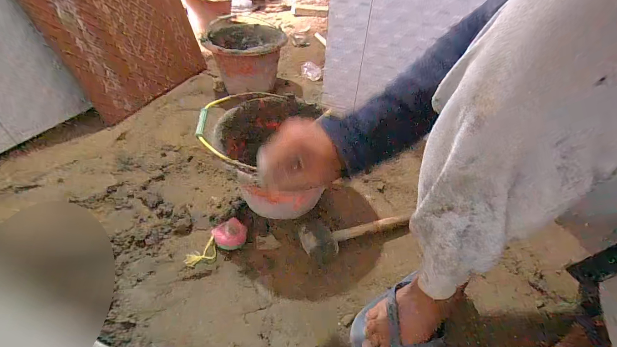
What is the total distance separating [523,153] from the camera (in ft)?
0.54

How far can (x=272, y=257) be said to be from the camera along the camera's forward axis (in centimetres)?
55.1

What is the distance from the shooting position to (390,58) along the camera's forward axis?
29.44 inches

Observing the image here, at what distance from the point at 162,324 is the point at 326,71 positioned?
2.417 ft

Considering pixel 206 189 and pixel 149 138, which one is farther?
pixel 149 138

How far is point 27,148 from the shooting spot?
0.76 metres

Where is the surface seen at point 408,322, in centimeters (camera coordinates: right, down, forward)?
(16.3, 24.2, 43.8)

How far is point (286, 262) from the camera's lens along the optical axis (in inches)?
21.24

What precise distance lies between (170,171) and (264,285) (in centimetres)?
42.6

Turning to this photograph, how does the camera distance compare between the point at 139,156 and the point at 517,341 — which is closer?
the point at 517,341

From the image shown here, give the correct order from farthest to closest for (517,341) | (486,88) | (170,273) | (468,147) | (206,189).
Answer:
(206,189)
(170,273)
(517,341)
(468,147)
(486,88)

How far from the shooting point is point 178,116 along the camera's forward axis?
93.1 cm

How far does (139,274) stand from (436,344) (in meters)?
0.53

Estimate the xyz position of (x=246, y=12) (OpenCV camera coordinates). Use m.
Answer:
(-0.422, -1.090, 1.823)

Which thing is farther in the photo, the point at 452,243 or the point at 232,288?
the point at 232,288

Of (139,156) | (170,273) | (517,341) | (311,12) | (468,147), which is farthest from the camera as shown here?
(311,12)

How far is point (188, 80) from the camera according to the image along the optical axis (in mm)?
1093

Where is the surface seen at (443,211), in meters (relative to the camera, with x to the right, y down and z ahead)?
(0.123, 0.035, 0.244)

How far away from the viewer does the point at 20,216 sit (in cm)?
58.6

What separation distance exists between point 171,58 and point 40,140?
51.1cm

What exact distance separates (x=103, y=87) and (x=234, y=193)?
587 millimetres

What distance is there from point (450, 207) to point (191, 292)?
46.4cm

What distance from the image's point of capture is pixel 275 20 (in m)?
1.71
